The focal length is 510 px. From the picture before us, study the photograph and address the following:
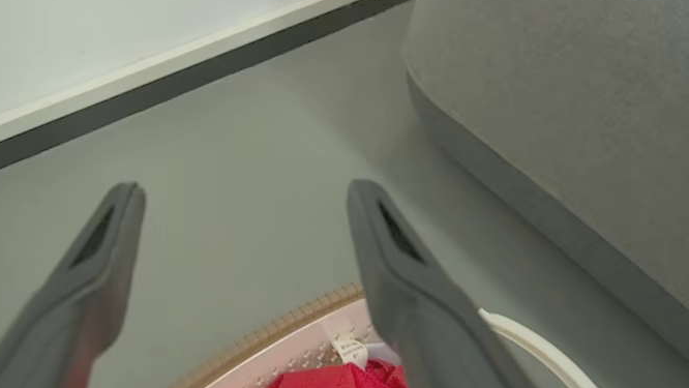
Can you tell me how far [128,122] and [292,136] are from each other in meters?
0.207

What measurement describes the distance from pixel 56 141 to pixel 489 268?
0.501m

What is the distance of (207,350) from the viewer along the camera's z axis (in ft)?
1.468

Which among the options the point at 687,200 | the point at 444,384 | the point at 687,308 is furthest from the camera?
the point at 687,308

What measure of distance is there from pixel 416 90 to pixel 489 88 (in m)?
0.095

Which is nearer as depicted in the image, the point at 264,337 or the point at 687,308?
the point at 264,337

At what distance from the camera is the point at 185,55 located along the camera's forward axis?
22.99 inches

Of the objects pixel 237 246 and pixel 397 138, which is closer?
pixel 237 246

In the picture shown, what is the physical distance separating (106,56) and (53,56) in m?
0.060

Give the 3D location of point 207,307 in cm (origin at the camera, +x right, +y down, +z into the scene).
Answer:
(-12.9, 10.9, 47.2)

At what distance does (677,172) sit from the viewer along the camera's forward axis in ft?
1.267

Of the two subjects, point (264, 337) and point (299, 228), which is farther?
point (299, 228)

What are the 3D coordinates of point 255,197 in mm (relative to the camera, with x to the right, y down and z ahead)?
(-98, 4, 556)

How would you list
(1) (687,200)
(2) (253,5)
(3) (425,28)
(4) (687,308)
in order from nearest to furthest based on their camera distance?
(1) (687,200), (4) (687,308), (3) (425,28), (2) (253,5)

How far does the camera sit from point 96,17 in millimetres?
477

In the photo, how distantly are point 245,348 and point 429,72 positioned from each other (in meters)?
0.328

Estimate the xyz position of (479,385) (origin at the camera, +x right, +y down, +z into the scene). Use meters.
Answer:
(0.016, 0.024, 0.069)

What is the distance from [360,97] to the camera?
67.9cm

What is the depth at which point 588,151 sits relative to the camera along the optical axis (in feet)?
1.399

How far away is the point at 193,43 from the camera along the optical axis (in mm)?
591

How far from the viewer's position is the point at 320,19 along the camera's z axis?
0.717 metres

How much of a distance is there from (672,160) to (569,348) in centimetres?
20.9

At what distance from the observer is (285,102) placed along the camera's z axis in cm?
65.3
